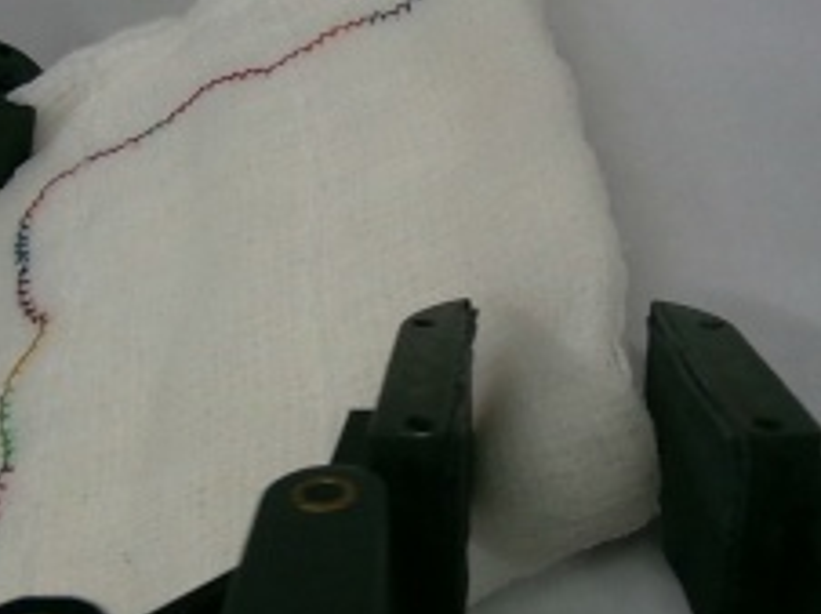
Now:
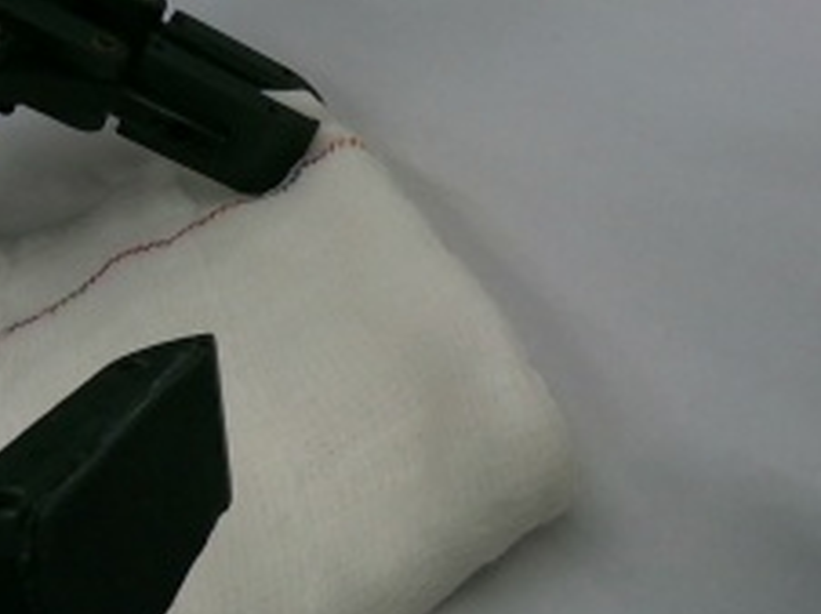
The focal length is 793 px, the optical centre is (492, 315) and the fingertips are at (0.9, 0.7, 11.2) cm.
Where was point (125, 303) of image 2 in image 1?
[213, 145]
